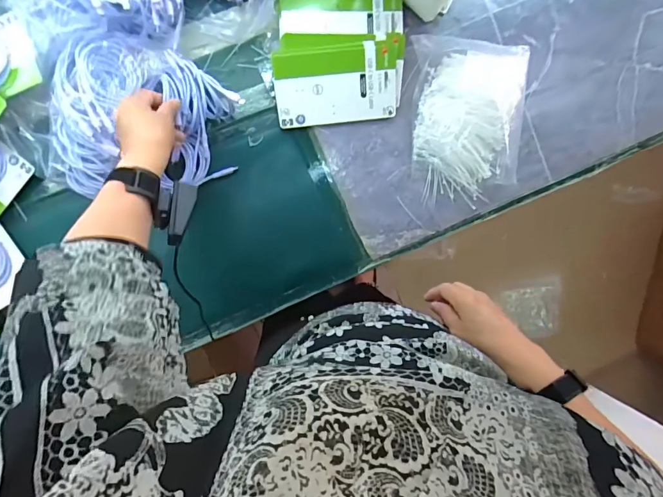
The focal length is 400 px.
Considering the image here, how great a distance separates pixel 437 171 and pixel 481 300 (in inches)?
9.91

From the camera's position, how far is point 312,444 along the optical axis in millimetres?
206

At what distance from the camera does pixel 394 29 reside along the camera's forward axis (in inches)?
24.11

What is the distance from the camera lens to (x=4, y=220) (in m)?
0.591

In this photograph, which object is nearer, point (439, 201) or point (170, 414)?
point (170, 414)

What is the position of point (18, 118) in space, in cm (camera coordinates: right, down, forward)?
(-43.1, -17.9, 55.3)

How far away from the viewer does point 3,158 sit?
57.2 centimetres

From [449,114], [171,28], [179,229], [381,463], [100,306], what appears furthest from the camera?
[449,114]

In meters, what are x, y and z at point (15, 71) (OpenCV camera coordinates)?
(-0.418, -0.235, 0.532)

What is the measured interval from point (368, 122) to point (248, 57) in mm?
210

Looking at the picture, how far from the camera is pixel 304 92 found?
607mm

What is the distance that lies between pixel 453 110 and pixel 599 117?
0.270m

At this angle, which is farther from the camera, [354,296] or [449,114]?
[354,296]

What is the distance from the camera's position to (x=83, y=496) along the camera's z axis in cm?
16.5

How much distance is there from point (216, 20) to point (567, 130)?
597mm

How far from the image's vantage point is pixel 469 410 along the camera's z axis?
24.5 cm

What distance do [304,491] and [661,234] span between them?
2015 millimetres

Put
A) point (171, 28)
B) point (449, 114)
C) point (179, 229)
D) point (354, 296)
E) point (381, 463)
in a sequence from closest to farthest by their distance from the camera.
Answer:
point (381, 463)
point (179, 229)
point (171, 28)
point (449, 114)
point (354, 296)

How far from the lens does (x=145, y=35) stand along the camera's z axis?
1.863 feet

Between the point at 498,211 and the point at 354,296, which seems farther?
the point at 354,296

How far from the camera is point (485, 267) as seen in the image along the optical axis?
2.160 m

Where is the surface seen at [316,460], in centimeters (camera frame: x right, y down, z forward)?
(-0.8, 10.6, 20.1)

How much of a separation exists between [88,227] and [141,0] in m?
0.336
